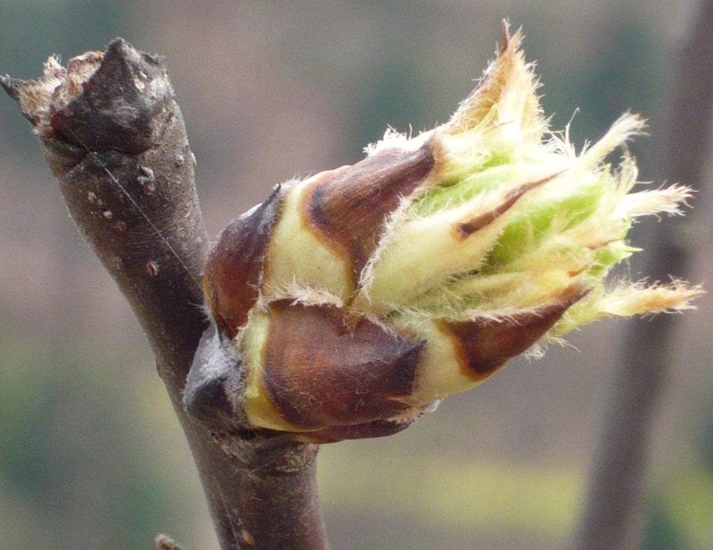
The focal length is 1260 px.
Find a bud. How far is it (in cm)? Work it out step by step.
Position in the image: (428, 265)
Endpoints: (236, 354), (635, 164)
Size in the image = √((635 − 236)² + (354 − 164)²) = 442 px
Physical size ≈ 1.6 cm
Distance from the camera = focal length × physical size ÷ size in the image = 1260 × 1.6 ÷ 442 = 4.6 cm
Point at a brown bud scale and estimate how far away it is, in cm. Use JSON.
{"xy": [239, 265], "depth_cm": 4.6}
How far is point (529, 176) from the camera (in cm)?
4.3
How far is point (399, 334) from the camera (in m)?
0.04
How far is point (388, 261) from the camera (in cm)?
4.4
